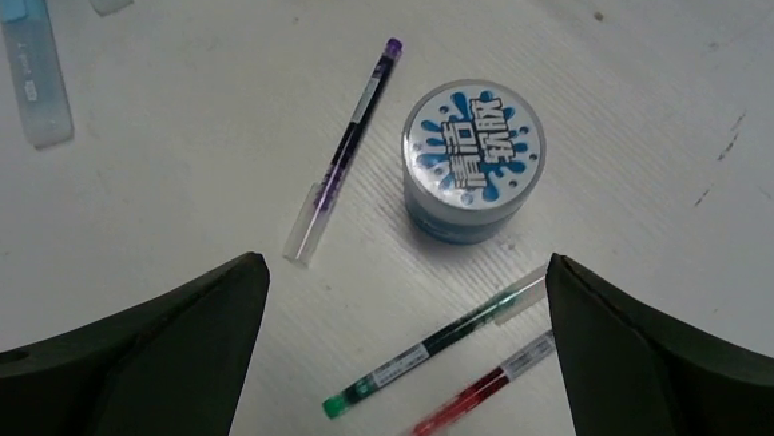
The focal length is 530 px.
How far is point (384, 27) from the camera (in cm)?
32.0
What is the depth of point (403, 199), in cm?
29.4
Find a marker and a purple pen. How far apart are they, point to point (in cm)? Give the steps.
Marker: pixel (518, 296), depth ~ 28.0 cm
Purple pen: pixel (310, 225), depth ~ 28.8 cm
Difference in the image plane ~ 11.9 cm
Depth difference = 28.8 - 28.0 = 0.8 cm
Distance = sqrt(difference in the image plane**2 + depth difference**2) = sqrt(11.9**2 + 0.8**2) = 11.9 cm
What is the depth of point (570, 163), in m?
0.303
